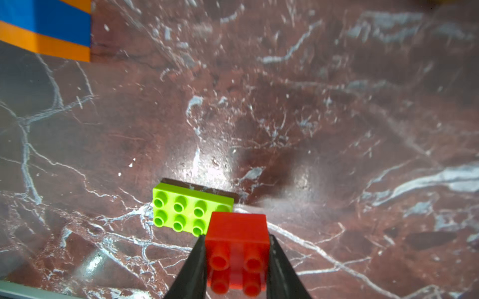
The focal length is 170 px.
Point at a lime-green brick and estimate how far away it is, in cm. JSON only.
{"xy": [183, 208], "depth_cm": 12.8}
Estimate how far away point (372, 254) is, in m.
0.127
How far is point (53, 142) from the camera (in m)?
0.148
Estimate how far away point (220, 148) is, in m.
0.124
